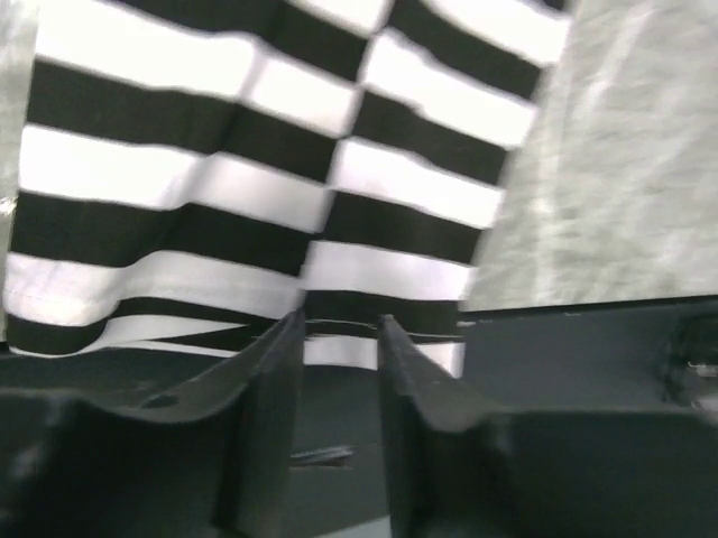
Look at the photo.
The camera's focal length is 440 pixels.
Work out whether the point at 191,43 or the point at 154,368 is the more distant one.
The point at 154,368.
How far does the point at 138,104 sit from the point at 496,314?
19.3 cm.
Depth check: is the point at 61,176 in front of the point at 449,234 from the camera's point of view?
Yes.
